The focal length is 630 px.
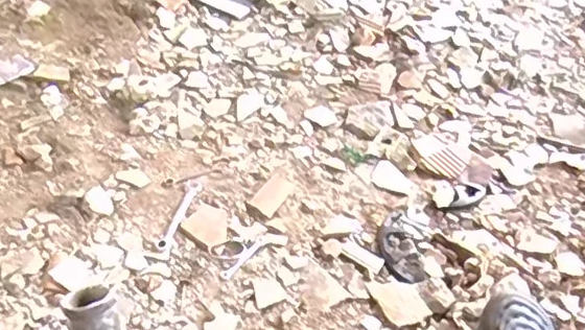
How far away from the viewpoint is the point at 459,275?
102.1 centimetres

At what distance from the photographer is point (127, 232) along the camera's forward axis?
1.036 m

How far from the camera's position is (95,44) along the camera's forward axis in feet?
4.702

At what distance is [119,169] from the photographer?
1137 mm

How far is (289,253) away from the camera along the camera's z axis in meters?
1.038

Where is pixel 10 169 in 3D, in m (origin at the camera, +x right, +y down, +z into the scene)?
(-0.509, 0.008, 1.130)

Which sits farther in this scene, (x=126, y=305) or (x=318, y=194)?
(x=318, y=194)

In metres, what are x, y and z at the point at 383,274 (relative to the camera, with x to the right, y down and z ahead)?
(0.149, 0.178, 1.019)

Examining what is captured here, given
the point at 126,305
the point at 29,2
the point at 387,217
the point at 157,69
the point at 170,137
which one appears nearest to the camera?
the point at 126,305

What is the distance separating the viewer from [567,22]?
158.6 cm

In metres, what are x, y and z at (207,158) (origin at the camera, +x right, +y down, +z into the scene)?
(-0.163, -0.013, 1.194)

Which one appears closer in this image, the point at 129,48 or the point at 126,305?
the point at 126,305

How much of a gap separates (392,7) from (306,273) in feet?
2.784

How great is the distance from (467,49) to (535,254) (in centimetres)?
58.5

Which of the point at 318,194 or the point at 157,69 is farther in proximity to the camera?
the point at 157,69

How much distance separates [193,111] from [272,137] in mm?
176

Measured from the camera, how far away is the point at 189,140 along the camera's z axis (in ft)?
4.016

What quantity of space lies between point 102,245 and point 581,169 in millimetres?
915

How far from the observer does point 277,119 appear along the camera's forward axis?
1289mm

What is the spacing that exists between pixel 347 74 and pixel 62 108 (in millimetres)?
610

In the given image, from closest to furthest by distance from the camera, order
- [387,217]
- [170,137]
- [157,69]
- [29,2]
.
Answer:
[387,217]
[170,137]
[157,69]
[29,2]

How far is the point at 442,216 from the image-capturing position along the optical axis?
112.4 centimetres

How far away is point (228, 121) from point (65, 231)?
40.1 centimetres
